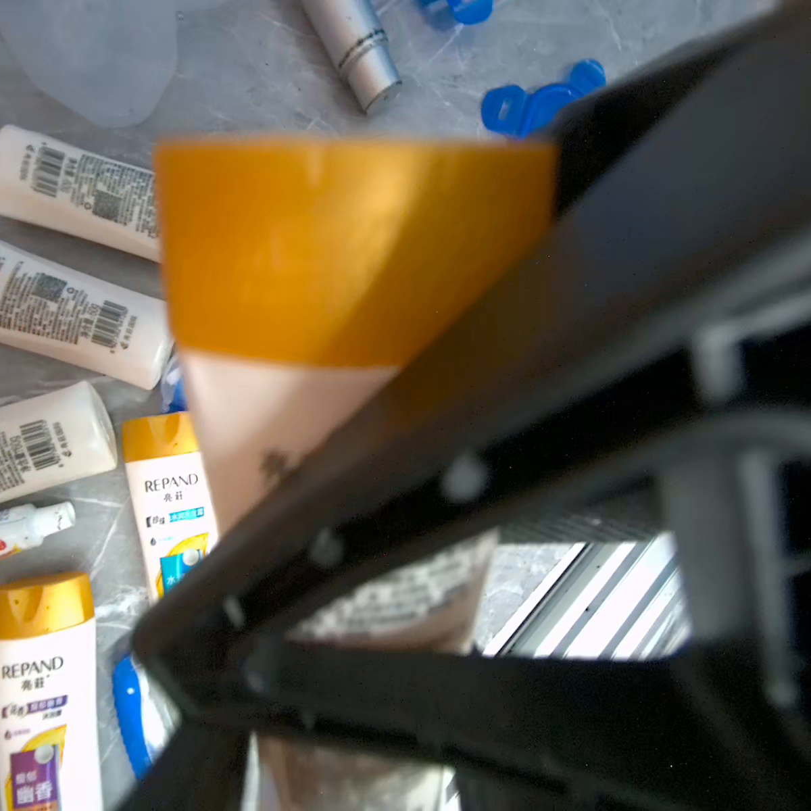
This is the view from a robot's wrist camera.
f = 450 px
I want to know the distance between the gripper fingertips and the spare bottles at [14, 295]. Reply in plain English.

Straight-line range from the fingertips to the spare bottles at [14, 295]: 192 millimetres.

